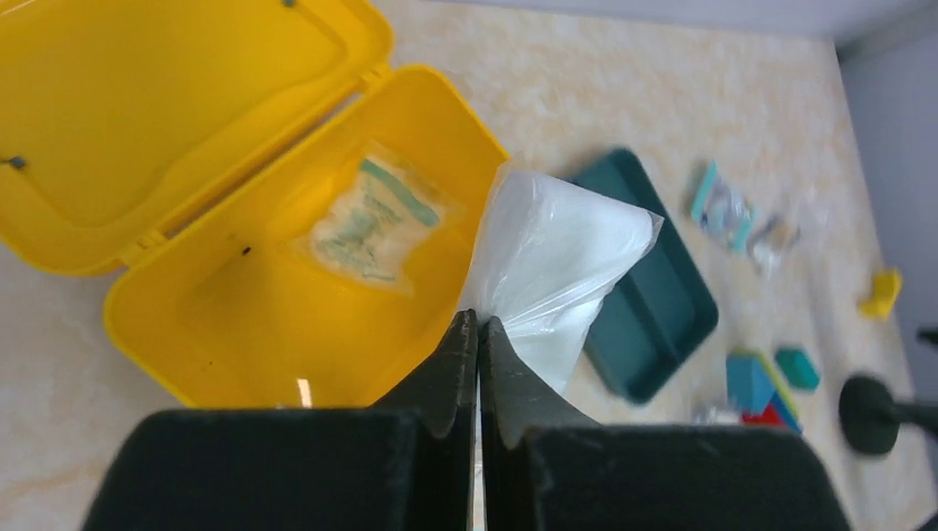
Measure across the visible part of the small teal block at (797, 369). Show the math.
Physical size ≈ 5.8 cm
Edge pixels: (784, 348), (811, 391)
Size in the image = √((811 - 784)² + (391 - 348)²) = 51 px
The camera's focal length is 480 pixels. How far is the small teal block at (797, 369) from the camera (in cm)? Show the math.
Depth = focal length · physical size / size in the image = 480 · 5.8 / 51 = 54.6 cm
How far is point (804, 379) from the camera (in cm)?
55.4
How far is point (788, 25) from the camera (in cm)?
63.5
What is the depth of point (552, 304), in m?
0.164
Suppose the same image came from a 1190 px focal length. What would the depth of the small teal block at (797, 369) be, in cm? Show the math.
Depth = focal length · physical size / size in the image = 1190 · 5.8 / 51 = 135.3 cm
